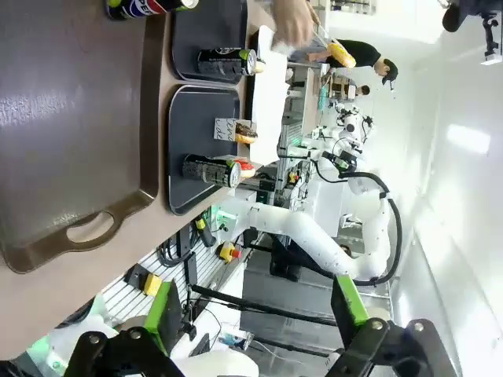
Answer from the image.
Query: How much length does the can seen at (218, 172) have? Roughly is fine.
Result: Approx. 12 cm.
Query: width check, the can seen at (218, 172) vs 2 cm: is it wider
True or false?
Result: True.
Query: For the can seen at (218, 172) and the brown tray seen at (81, 71), which is farther from the camera?
Result: The can.
Query: What is the direct line distance between the brown tray seen at (81, 71) and the can seen at (218, 172)? Roughly is fine.
Result: Approx. 33 cm.
